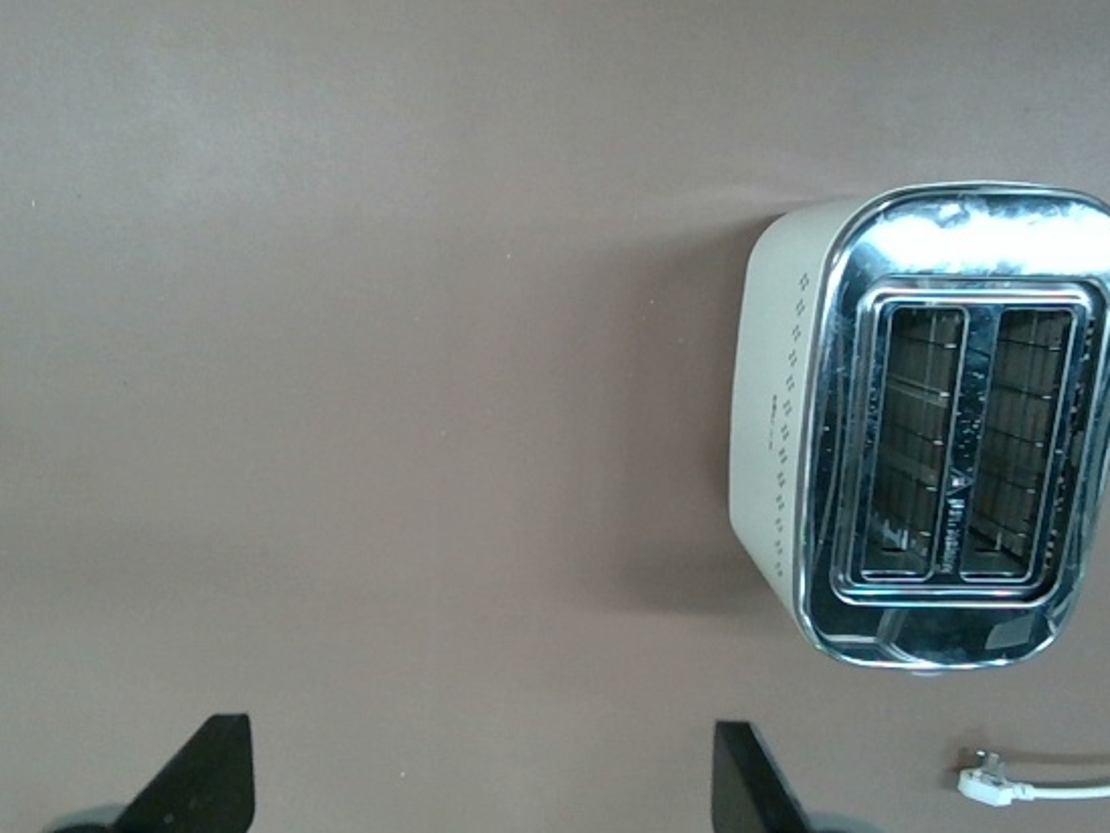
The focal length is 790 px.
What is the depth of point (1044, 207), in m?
0.36
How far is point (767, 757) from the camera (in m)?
0.13
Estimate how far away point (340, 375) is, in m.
0.56
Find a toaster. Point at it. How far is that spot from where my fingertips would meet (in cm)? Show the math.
Where the fingertips would meet: pixel (489, 737), depth ≈ 16.4 cm
Toaster: pixel (933, 332), depth ≈ 39.5 cm
Ahead = object depth − fingertip depth = 39.5 − 16.4 = 23.1 cm
Right of the fingertips ≈ 21.0 cm
Down from the fingertips ≈ -12.0 cm
Total distance = √(ahead² + right² + down²) = √(23.1² + 21.0² + (-12.0)²) = 33.4 cm
